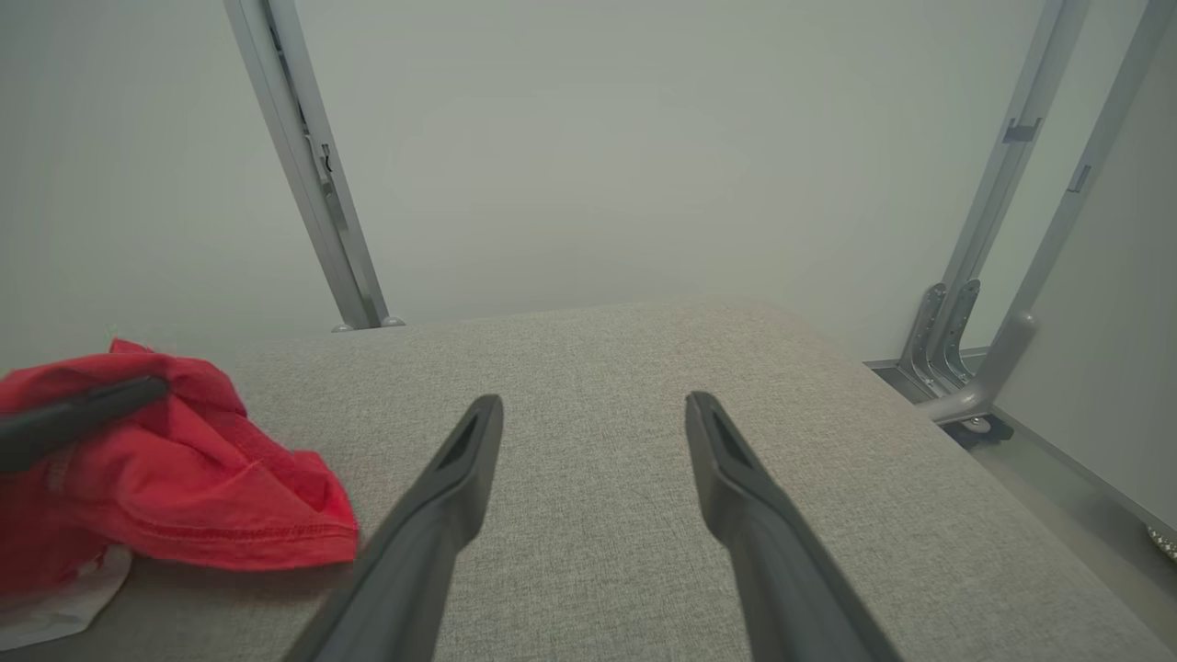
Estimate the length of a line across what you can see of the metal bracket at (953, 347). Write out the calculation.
Real size ~ 17.2 cm
Edge pixels: (950, 382), (958, 292)
Size in pixels = sqrt((958 - 950)**2 + (382 - 292)**2) = 90 px
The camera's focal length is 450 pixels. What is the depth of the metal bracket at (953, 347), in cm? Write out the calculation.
Distance = focal length * real size / size in pixels = 450 * 17.2 / 90 = 86.0 cm
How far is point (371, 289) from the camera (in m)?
0.720
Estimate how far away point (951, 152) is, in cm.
66.8
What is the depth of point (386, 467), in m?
0.271
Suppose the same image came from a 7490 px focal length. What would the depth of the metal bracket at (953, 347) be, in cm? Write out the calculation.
Distance = focal length * real size / size in pixels = 7490 * 17.2 / 90 = 1431.4 cm
